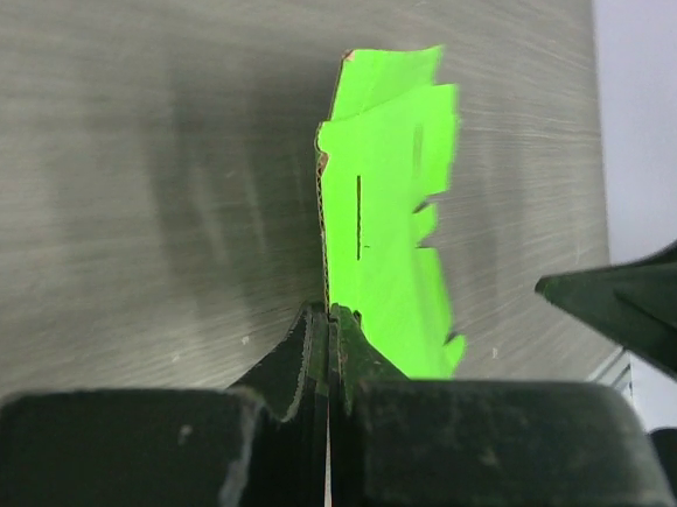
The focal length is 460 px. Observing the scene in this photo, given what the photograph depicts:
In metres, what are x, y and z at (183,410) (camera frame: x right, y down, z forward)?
(-0.011, 0.011, 0.033)

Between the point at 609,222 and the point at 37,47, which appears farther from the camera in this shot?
the point at 609,222

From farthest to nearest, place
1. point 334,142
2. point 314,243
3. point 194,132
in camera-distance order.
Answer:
point 314,243
point 194,132
point 334,142

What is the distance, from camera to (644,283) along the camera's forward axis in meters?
0.242

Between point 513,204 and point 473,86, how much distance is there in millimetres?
114

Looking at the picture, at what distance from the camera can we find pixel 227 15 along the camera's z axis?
0.709 ft

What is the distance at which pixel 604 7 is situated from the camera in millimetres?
631

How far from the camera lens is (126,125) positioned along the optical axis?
182 millimetres

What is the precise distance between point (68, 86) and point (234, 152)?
7.1 centimetres

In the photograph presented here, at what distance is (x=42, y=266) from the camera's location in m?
0.160

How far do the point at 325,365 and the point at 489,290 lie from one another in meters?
0.320

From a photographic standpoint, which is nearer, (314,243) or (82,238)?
(82,238)

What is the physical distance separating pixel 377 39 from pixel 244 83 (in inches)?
4.56

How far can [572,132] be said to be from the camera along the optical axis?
1.776ft

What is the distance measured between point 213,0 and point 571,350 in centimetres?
49.8

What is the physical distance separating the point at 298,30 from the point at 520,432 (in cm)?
25.5

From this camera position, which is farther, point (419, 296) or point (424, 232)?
point (424, 232)

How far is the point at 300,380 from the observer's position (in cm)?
8.3

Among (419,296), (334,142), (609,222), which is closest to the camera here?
(334,142)

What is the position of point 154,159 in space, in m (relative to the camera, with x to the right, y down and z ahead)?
(-0.076, -0.039, 0.190)

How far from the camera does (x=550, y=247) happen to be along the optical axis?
482 millimetres

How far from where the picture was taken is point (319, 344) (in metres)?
0.105

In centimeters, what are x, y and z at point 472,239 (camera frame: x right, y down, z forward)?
(10.7, -1.1, 36.8)
